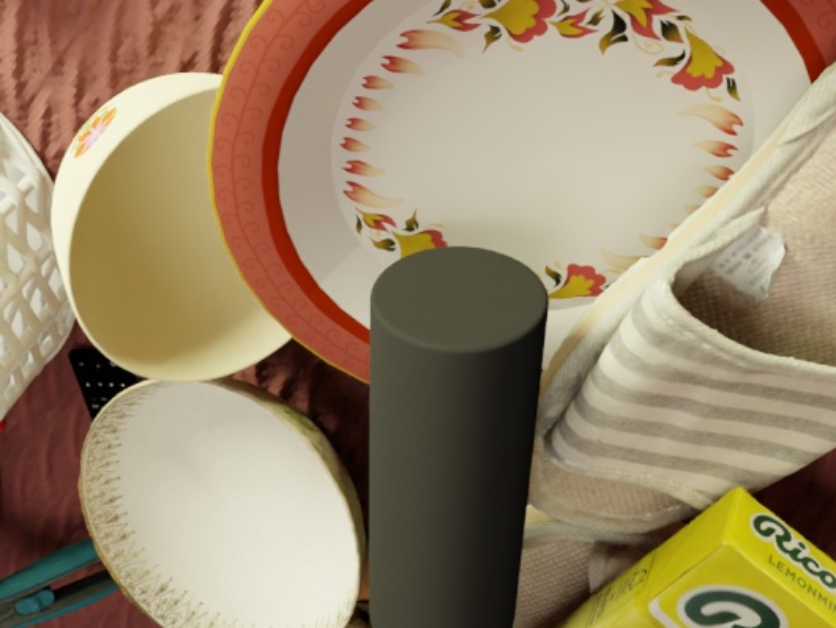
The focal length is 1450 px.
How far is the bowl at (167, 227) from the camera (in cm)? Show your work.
Edges: (124, 89), (203, 381)
Actual size ≈ 11.7 cm
Size in pixels = sqrt((203 - 124)^2 + (381 - 89)^2) = 302 px
Distance from the camera = focal length * actual size / size in pixels = 1450 * 11.7 / 302 = 56.2 cm
